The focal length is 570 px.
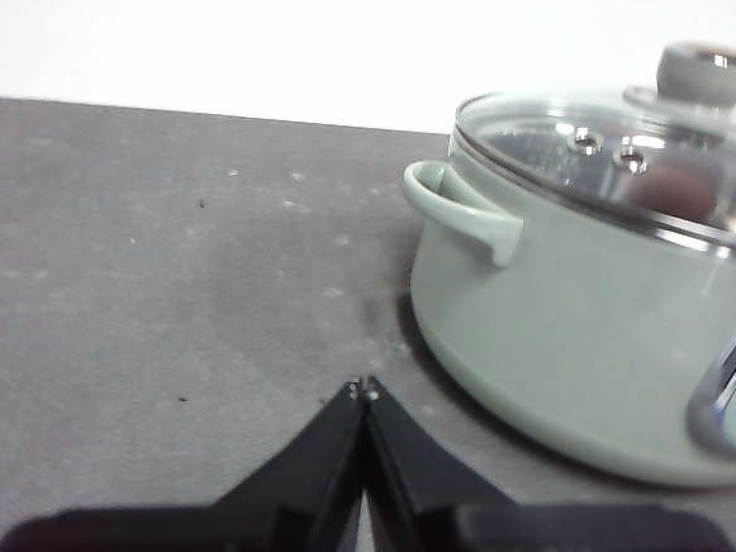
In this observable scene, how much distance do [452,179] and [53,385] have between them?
0.226m

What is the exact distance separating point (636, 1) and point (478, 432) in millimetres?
720

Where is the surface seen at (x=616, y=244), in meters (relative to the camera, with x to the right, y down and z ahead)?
(0.099, -0.012, 0.232)

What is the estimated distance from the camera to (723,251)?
218mm

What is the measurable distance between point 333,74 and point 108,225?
421mm

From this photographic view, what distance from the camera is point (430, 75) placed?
30.87 inches

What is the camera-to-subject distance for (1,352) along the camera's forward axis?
300 millimetres

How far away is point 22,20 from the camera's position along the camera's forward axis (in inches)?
25.61

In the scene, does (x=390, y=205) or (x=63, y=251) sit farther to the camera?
(x=390, y=205)

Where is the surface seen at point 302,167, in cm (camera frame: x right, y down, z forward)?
(-7.1, -11.7, 61.8)

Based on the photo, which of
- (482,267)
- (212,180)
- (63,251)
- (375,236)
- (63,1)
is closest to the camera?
(482,267)

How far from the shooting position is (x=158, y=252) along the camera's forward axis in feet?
1.364

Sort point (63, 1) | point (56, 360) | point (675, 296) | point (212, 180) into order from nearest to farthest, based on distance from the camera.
point (675, 296)
point (56, 360)
point (212, 180)
point (63, 1)

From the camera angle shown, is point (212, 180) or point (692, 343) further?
point (212, 180)

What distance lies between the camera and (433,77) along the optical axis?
0.787 meters

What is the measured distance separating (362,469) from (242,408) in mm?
191

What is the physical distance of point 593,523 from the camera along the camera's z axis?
5.5 centimetres

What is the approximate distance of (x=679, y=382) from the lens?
24.3cm

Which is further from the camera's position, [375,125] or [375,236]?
[375,125]

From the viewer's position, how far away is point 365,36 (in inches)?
29.18

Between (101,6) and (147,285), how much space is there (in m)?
0.456

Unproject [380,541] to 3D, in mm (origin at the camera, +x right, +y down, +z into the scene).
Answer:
(2, 48, 104)

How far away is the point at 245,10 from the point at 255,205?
31.9cm
